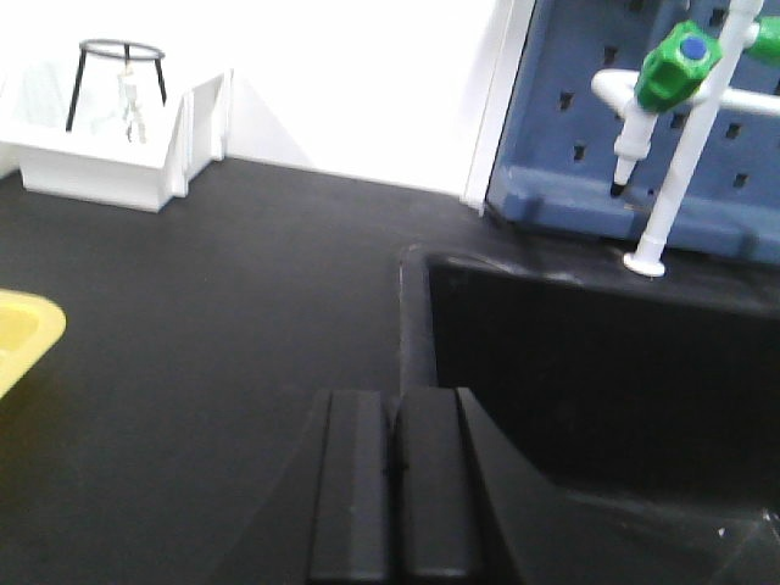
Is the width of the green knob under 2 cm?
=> No
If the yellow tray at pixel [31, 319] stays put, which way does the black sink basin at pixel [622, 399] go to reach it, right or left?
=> Left
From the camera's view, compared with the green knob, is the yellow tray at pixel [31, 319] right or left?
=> Left
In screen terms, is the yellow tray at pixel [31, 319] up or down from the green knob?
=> Down
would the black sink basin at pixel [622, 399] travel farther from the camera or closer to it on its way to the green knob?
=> Closer
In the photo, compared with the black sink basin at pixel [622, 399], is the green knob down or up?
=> Up
